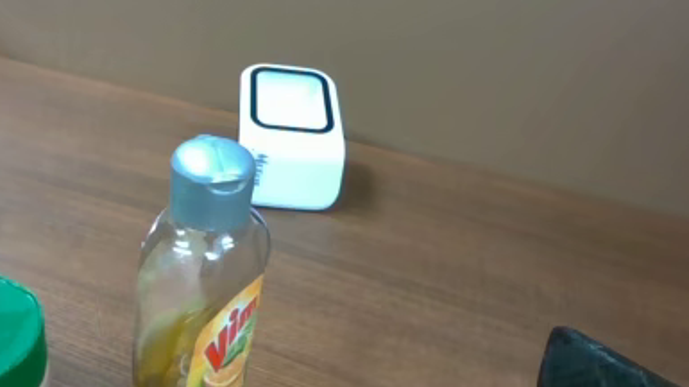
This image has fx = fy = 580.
Moving straight along its axis, the tool tip reaches the level of the bottle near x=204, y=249 after 10.3 centimeters.
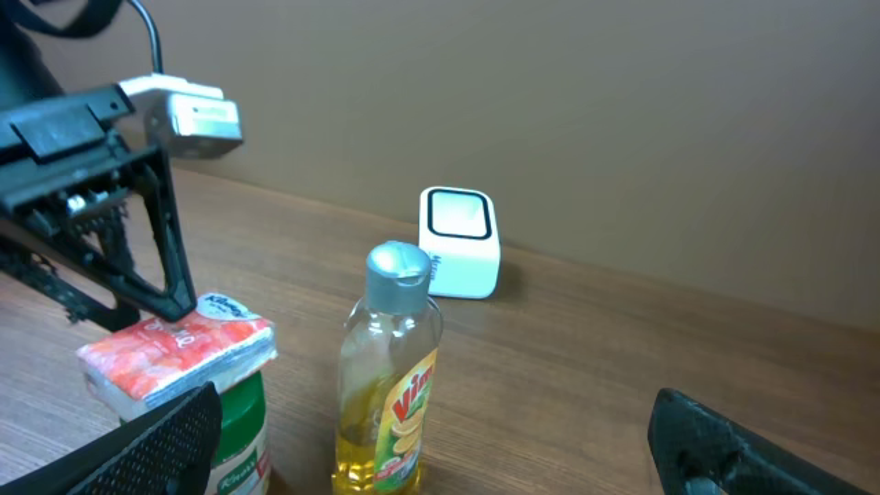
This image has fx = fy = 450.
Moving straight along its axis, the tool tip reaches the level of the bottle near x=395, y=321 after 10.4 centimeters.
